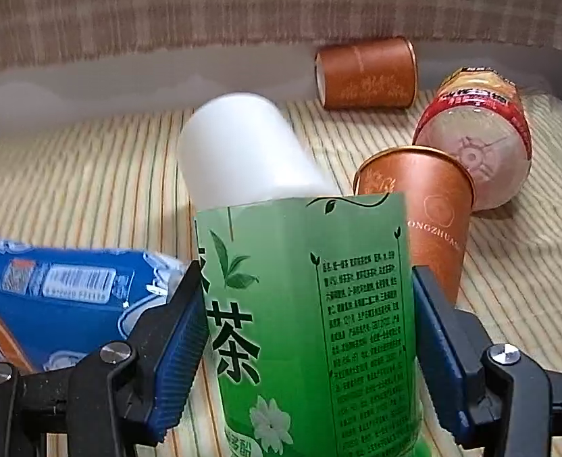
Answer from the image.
**Question:** Which is nearer to us in this shot, pixel (184, 307) or pixel (21, 395)?
**Answer:** Pixel (21, 395).

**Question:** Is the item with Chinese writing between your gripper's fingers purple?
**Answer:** No, the item between my gripper's fingers is green.

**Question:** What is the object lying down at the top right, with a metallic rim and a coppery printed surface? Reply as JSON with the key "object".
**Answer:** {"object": "paper cup"}

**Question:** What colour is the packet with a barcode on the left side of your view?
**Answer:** Blue and white

**Question:** what's the real distance pixel (467, 343) to the spot near (319, 349)
**Answer:** 33 mm.

**Question:** From pixel (184, 307), how far is pixel (550, 178)?
**Answer:** 342 mm.

